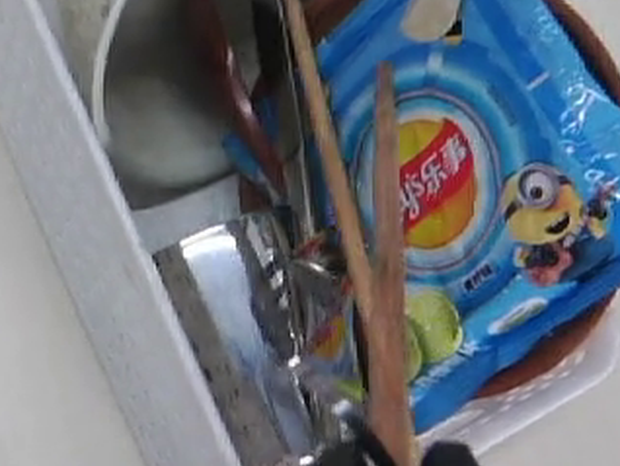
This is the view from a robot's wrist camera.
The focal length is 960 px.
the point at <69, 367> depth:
32.6 centimetres
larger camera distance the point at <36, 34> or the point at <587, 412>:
the point at <587, 412>
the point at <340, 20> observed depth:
33.4 centimetres
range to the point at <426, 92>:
30.0 centimetres
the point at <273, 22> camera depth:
31.7 centimetres
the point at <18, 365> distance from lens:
32.0 centimetres
